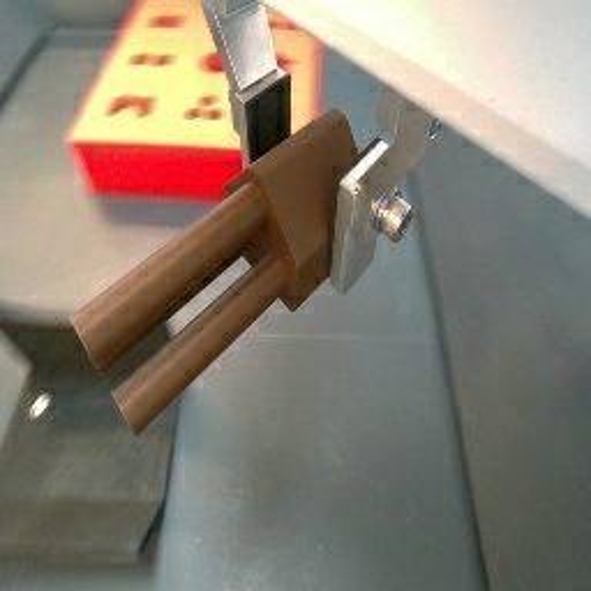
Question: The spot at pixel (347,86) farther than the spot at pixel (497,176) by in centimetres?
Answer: 16.8 cm.

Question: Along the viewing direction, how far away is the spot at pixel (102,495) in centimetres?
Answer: 23.6 cm.

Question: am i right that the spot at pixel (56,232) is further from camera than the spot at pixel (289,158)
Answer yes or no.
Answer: Yes.

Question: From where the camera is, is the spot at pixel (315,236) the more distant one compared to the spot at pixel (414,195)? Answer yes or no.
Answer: No.

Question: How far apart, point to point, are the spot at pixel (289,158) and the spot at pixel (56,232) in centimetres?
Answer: 32.8 cm.

